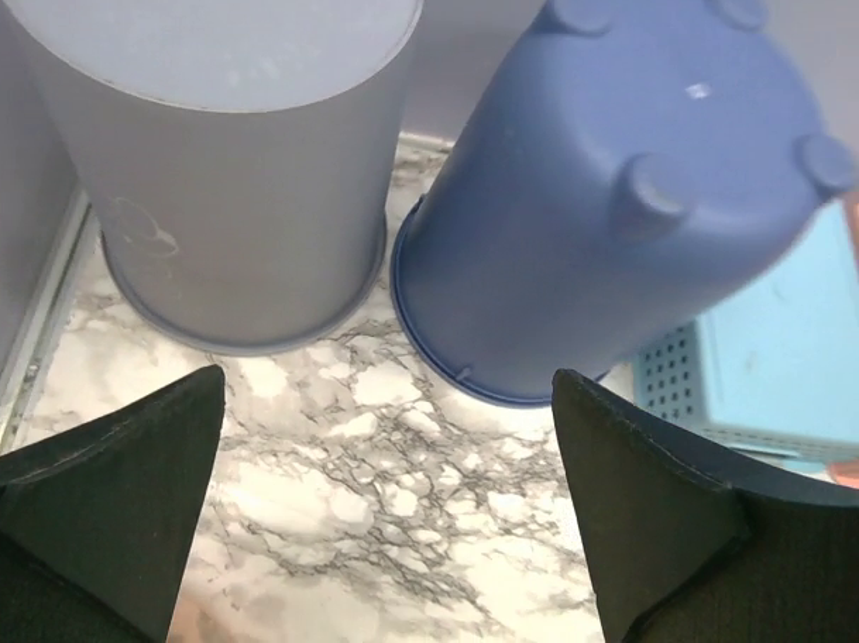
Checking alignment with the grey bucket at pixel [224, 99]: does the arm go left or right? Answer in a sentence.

To line up with the grey bucket at pixel [224, 99], the gripper must shift left.

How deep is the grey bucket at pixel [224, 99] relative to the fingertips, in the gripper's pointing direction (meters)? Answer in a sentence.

The fingertips would draw even with the grey bucket at pixel [224, 99] after a forward move of 0.123 meters.

